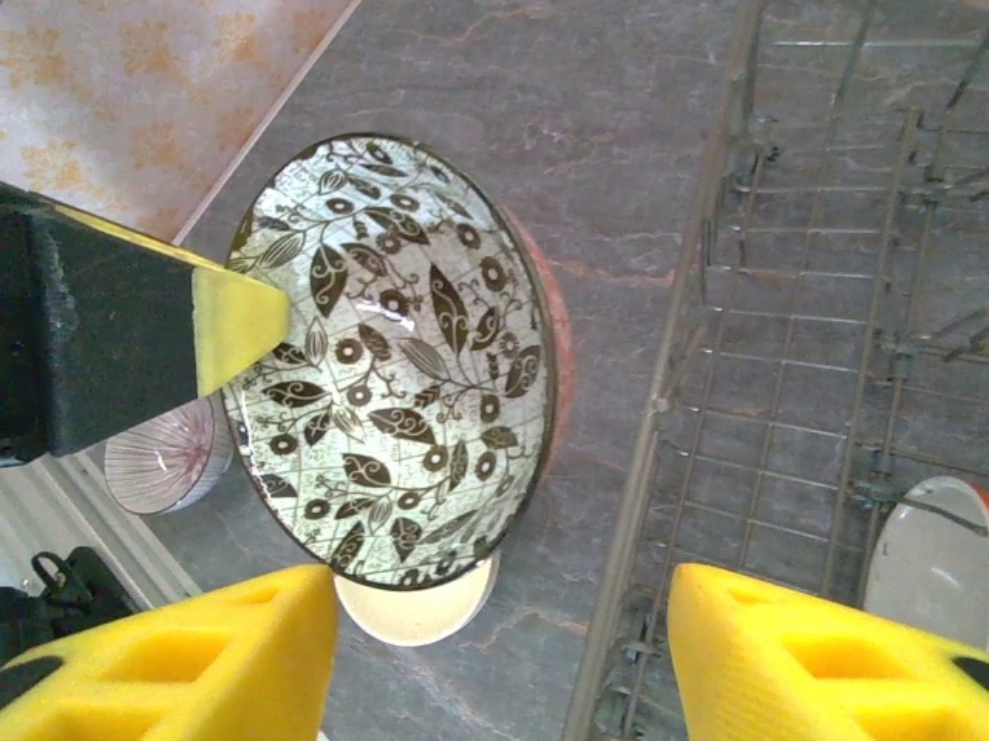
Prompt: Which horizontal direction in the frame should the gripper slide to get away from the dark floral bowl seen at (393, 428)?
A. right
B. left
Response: A.

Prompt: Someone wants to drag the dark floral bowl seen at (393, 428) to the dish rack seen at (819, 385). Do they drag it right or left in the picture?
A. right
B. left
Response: A.

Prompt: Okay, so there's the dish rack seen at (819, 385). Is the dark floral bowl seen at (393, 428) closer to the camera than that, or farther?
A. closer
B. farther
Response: A.

